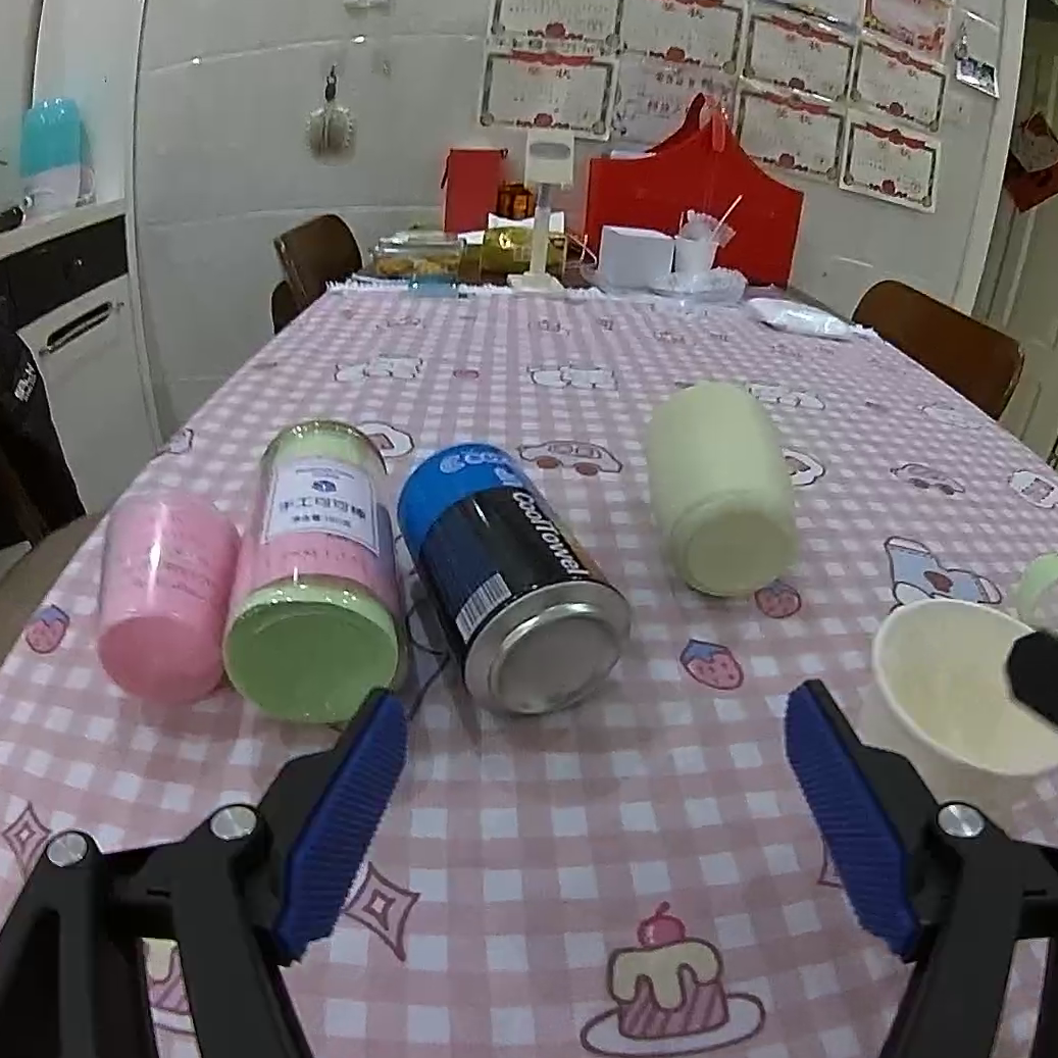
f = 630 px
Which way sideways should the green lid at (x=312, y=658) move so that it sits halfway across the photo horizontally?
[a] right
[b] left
[a] right
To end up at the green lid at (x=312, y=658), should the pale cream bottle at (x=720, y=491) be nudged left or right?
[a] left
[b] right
[a] left
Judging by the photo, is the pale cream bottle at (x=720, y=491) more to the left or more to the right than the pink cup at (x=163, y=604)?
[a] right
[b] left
[a] right
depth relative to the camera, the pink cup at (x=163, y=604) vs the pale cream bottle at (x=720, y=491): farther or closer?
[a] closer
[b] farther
[a] closer
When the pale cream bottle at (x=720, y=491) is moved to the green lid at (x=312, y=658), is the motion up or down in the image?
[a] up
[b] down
[b] down
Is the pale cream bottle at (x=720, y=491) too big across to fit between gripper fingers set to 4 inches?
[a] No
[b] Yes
[a] No
